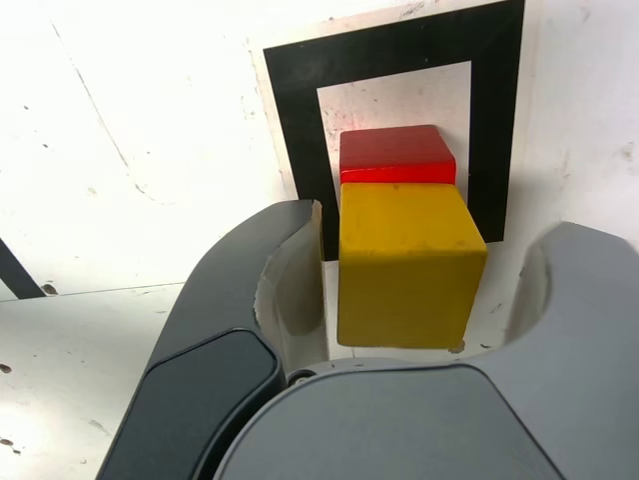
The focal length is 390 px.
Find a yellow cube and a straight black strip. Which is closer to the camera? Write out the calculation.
Yellow cube: pixel (413, 254), depth ~ 10.7 cm
Straight black strip: pixel (14, 275), depth ~ 23.0 cm
Comparison: 10.7 < 23.0
Answer: yellow cube
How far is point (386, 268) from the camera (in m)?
0.109
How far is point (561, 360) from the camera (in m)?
0.060
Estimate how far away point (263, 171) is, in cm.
18.2
